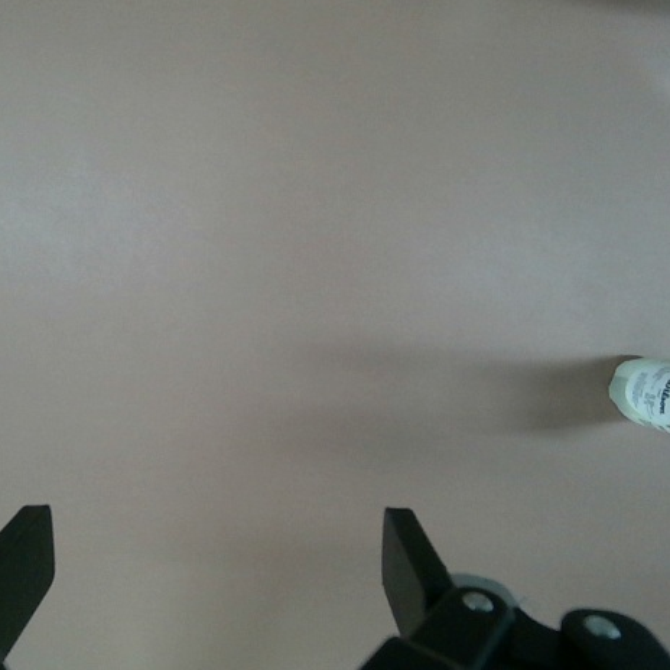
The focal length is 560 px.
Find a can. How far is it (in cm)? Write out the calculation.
Location: (663, 400)
Edges: (657, 428), (668, 361)
Apparent size = sqrt((668 - 657)^2 + (428 - 361)^2) = 68 px
True size ≈ 6.8 cm
Distance = focal length * true size / apparent size = 560 * 6.8 / 68 = 56.0 cm
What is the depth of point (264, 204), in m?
0.58
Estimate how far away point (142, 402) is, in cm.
59.8
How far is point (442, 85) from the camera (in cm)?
58.1
